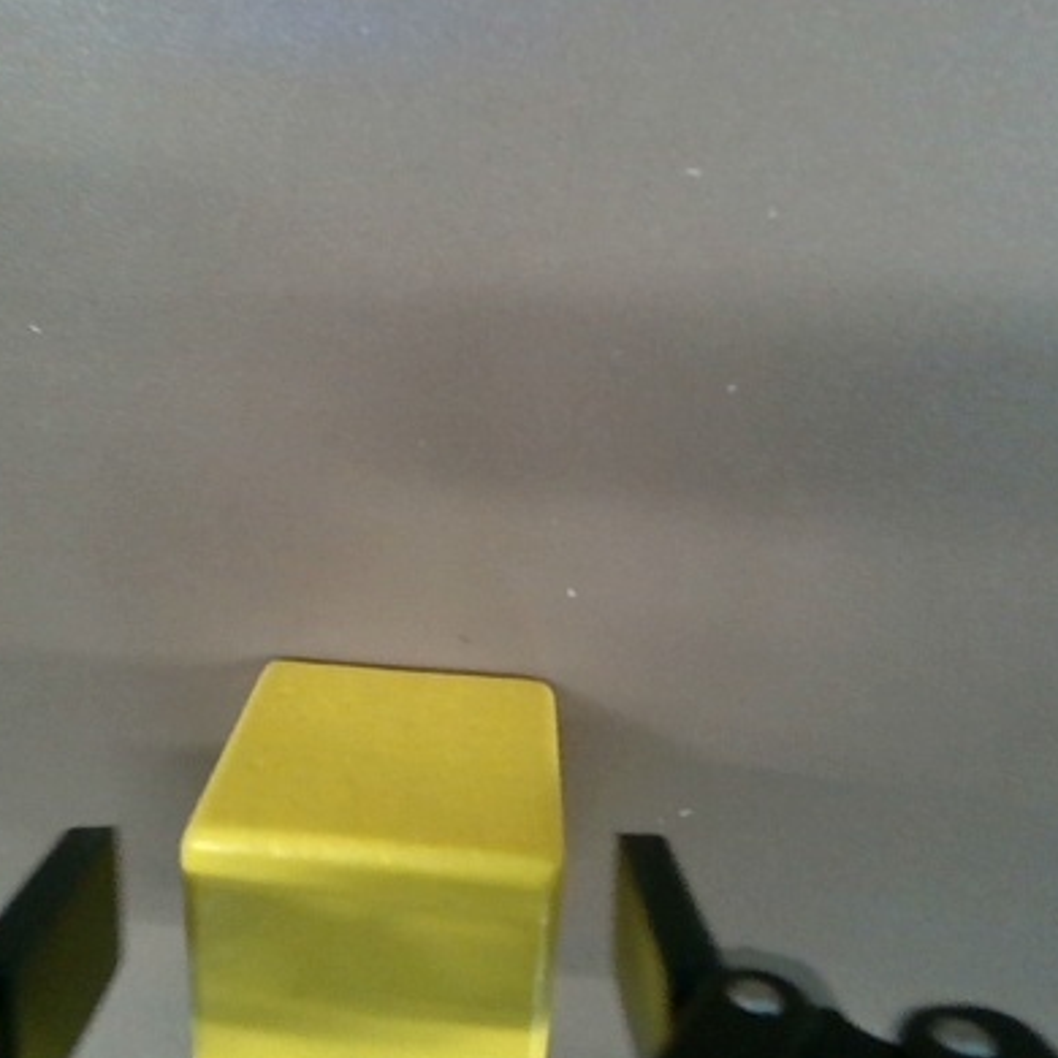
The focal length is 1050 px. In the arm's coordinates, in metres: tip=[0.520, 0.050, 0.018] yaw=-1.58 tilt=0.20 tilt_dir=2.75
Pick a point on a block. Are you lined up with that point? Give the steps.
Block: pixel (375, 923)
Going straight down, the gripper lands at: (374, 877)
Offset right in the picture ~ 0.004 m
Offset up in the picture ~ 0.011 m (as if seen from straight overhead; perspective puts the point's pixel below the landing spot)
Picture right, in the arm's axes = (cos(yaw), sin(yaw)) = (cos(-1.58), sin(-1.58)) = (-0.009, -1.000)
Picture up, in the arm's axes = (-sin(yaw), cos(yaw)) = (1.000, -0.009)
Move = offset right * picture right + offset up * picture up = 0.004 * (-0.009, -1.000) + 0.011 * (1.000, -0.009) = (0.011, -0.004) m
New position = tip + move = (0.520, 0.050) + (0.011, -0.004) = (0.531, 0.046) m
Distance to move = sqrt(0.011**2 + (-0.004)**2) = 0.012 m
Lined up (within 0.02 m)? 0.012 < 0.02, so yes
